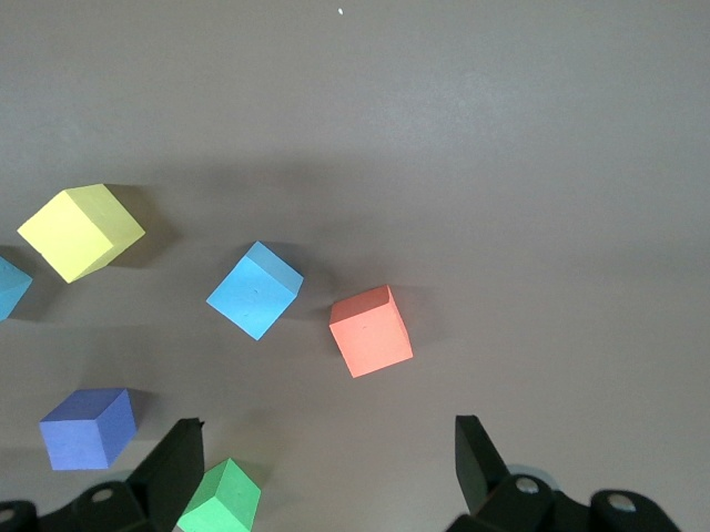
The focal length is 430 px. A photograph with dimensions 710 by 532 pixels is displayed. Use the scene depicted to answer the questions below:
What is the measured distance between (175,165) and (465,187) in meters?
0.284

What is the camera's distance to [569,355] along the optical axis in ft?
1.554

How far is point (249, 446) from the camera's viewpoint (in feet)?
1.669

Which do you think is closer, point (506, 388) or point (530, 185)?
point (530, 185)

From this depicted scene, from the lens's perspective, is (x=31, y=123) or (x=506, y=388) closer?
(x=31, y=123)

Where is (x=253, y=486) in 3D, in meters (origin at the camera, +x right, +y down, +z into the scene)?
(-0.127, 0.267, 0.521)

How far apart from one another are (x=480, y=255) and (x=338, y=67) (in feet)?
0.753

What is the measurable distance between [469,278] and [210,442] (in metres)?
0.358

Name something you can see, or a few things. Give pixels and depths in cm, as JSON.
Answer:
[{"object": "orange cube", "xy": [371, 330], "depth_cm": 40.5}]

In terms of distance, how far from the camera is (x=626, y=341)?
0.469 m

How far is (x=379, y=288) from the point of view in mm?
445

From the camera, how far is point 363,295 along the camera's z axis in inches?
17.54

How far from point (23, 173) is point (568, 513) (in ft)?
1.698

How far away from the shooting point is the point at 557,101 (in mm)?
399

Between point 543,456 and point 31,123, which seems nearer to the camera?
point 31,123

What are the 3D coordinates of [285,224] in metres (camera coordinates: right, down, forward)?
(-0.073, -0.044, 0.433)

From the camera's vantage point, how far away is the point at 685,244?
43.7 cm

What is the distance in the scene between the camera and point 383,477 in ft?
1.711
